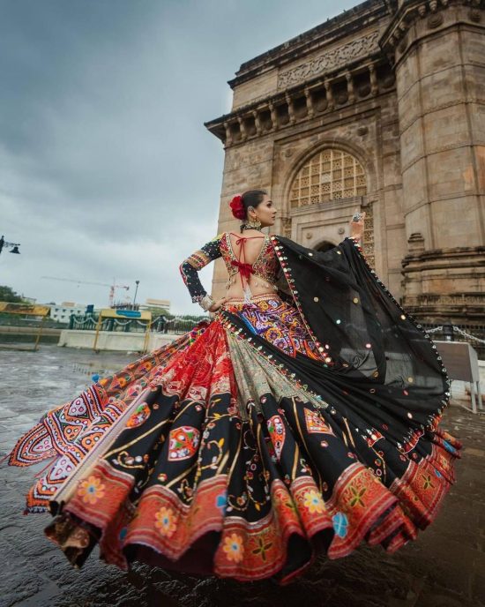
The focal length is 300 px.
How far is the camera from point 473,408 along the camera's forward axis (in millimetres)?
4543

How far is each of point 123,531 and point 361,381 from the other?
1.23m

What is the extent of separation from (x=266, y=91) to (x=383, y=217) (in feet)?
26.4

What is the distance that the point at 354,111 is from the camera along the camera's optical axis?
34.7 ft

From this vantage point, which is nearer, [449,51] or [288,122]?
[449,51]

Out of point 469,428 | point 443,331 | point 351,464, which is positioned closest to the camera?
point 351,464

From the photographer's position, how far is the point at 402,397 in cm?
160

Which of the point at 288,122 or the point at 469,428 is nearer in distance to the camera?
the point at 469,428

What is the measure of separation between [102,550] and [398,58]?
494 inches

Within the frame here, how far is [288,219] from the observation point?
1136cm

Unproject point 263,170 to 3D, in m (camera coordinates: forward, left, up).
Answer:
(12.05, -0.84, 5.37)

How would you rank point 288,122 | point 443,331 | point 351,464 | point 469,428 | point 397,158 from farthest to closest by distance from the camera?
point 288,122 → point 397,158 → point 443,331 → point 469,428 → point 351,464

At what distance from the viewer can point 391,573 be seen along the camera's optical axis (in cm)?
136

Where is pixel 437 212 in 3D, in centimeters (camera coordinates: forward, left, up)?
(750, -492, 230)

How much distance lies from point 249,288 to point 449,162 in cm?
824

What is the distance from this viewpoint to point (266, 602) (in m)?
1.15

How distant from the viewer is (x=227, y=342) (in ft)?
5.53

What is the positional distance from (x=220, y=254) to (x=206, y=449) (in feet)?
4.94

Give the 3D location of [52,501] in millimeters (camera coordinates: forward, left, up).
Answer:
(852, 544, -567)

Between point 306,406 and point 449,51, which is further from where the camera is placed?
point 449,51

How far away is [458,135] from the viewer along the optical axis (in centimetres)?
748

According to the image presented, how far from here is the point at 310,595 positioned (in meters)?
1.19

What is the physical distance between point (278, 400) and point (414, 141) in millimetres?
9570
